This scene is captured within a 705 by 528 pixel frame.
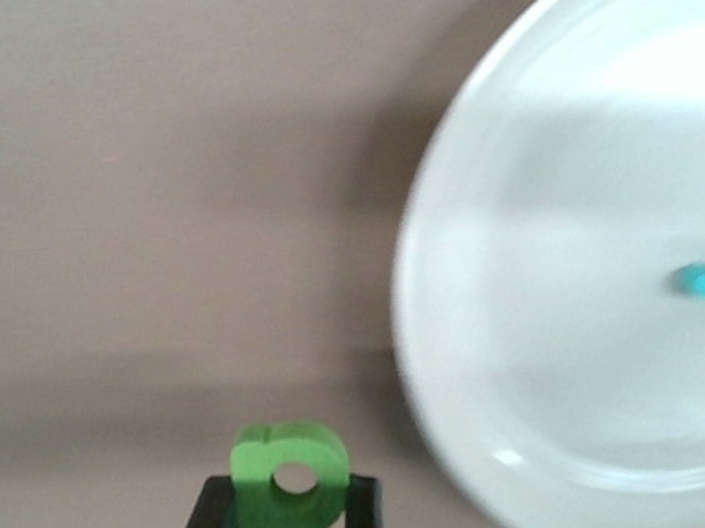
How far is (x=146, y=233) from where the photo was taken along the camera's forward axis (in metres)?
0.207

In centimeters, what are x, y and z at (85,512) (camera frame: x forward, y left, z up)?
(23.5, 8.9, -8.3)

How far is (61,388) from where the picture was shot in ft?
0.723

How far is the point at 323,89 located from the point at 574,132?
0.071 meters

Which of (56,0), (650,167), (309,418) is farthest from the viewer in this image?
(309,418)

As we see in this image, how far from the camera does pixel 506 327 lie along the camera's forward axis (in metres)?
0.217

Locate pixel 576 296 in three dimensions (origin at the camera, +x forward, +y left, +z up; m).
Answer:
(0.217, -0.068, -0.010)

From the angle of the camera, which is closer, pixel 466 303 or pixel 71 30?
pixel 71 30

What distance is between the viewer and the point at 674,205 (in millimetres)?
211

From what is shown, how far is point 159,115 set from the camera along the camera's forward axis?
19.6 cm

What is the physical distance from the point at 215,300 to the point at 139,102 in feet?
0.200

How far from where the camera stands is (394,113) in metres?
0.201

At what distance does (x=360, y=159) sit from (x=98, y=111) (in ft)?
0.242

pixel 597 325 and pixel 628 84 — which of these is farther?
pixel 597 325

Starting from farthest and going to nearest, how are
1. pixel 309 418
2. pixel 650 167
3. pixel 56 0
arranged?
pixel 309 418 > pixel 650 167 > pixel 56 0

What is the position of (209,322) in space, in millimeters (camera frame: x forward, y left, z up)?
(217, 44, -18)

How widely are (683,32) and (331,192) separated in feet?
0.347

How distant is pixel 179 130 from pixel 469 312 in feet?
0.323

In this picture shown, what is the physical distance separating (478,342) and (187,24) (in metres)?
0.123

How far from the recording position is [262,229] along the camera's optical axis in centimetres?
20.9

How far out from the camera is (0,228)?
0.203 m

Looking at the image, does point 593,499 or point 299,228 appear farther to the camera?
point 593,499

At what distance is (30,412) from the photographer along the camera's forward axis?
0.222 m
